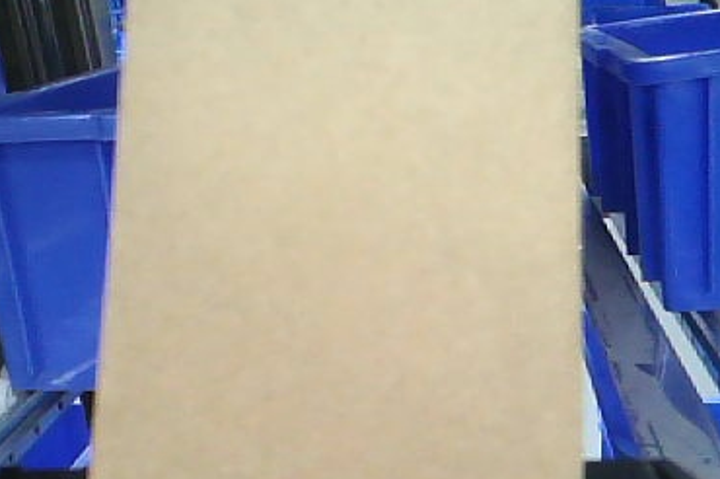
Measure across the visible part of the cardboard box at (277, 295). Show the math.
Physical size ≈ 4.4 cm
Edges: (108, 295), (580, 295)
Apparent size = 580 − 108 = 472 px
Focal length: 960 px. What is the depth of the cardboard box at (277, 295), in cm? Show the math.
Depth = focal length × physical size ÷ apparent size = 960 × 4.4 ÷ 472 = 8.9 cm
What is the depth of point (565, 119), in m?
0.09
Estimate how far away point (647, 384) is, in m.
0.49
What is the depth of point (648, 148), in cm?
63.0
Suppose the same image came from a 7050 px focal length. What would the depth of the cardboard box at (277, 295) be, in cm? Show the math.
Depth = focal length × physical size ÷ apparent size = 7050 × 4.4 ÷ 472 = 65.7 cm
